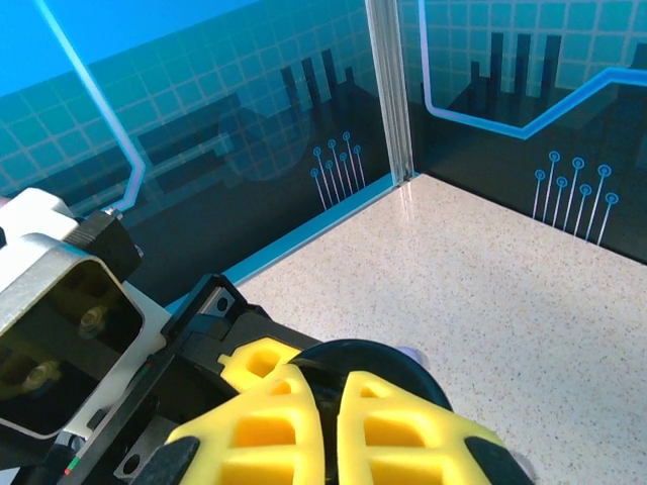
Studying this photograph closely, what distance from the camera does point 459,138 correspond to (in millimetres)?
748

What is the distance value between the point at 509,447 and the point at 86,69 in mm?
706

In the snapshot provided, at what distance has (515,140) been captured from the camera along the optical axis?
0.650 meters

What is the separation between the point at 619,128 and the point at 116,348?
0.622 m

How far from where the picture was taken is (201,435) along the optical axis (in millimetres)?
64

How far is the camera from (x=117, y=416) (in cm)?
13.5

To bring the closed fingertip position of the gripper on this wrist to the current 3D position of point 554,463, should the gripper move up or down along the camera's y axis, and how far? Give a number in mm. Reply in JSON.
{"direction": "down", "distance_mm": 191}

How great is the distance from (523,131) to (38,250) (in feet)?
2.239

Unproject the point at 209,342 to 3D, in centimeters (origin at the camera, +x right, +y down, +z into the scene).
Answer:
(-4.2, 3.5, 14.3)

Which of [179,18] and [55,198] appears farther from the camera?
[179,18]

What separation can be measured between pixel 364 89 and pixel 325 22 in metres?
0.151

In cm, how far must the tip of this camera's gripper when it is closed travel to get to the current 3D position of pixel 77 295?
7.0

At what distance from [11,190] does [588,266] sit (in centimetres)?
83.8

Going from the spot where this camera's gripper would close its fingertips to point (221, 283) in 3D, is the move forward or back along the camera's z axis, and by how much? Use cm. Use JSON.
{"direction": "forward", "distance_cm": 8.0}

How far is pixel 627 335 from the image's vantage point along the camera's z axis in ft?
1.614

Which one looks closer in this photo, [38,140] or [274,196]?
[38,140]

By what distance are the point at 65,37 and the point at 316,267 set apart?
1.625 ft

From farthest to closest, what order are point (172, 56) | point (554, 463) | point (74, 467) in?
point (172, 56) > point (554, 463) > point (74, 467)

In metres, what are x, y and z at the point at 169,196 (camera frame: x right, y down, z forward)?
(-0.264, -0.085, 0.669)

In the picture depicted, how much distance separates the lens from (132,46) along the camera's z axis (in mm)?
549

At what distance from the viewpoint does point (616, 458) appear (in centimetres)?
39.9

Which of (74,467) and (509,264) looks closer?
(74,467)

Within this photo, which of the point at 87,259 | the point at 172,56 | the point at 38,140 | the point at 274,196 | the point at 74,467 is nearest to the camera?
the point at 87,259

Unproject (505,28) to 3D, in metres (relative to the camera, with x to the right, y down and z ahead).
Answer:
(0.263, -0.316, 0.568)

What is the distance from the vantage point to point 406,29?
2.364 ft

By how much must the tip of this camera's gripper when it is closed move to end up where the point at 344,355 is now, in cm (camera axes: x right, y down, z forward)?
(0.4, -0.6, 1.0)

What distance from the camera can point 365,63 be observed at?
765mm
